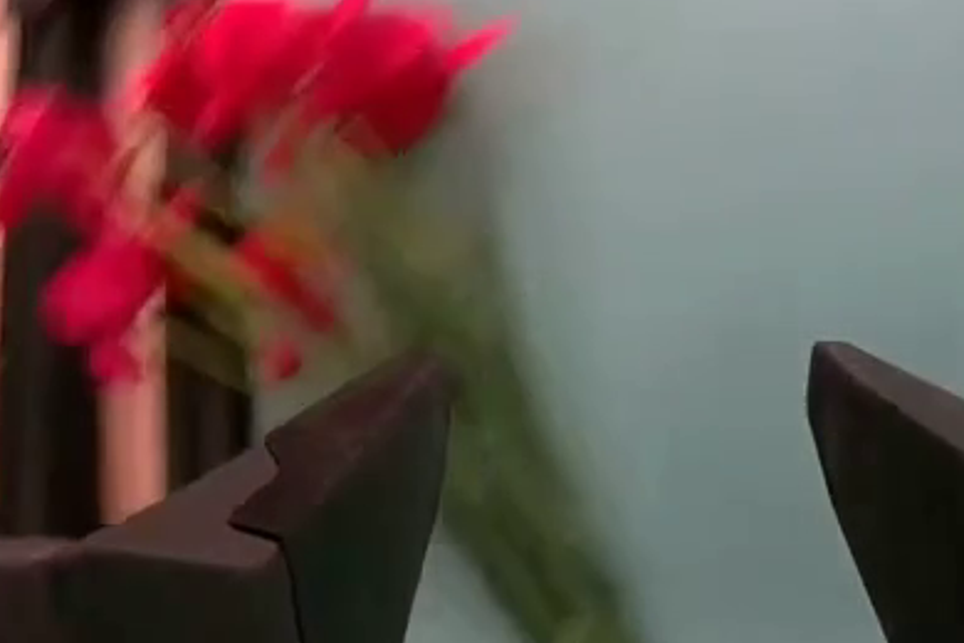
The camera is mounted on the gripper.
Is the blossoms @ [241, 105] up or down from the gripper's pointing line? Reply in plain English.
In the tool frame, pointing straight at the blossoms @ [241, 105] requires the gripper to move up.
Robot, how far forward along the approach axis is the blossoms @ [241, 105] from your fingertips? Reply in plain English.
In the pointing direction, the distance still to close between the jaws and the blossoms @ [241, 105] is 9.2 cm.
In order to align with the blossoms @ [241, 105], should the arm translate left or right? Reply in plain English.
With respect to the fingers, the blossoms @ [241, 105] is located on the left.
